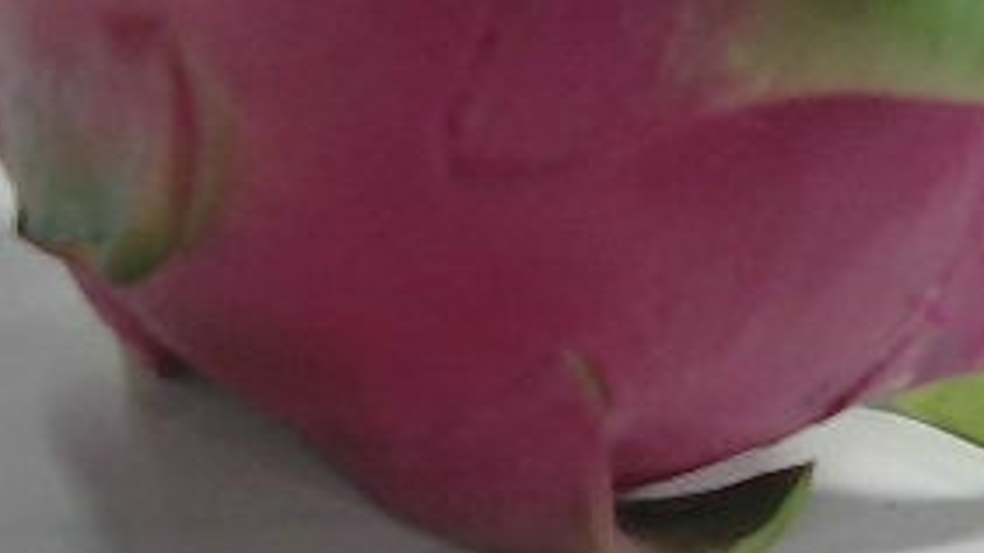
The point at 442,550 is 0.0 centimetres above the tabletop.
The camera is 9.2 centimetres above the tabletop.
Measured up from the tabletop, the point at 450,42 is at 6.3 centimetres.
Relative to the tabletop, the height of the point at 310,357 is 2.7 centimetres.
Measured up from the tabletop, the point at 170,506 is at 0.0 centimetres.
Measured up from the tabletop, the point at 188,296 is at 2.9 centimetres.
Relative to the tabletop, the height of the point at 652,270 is 4.6 centimetres.
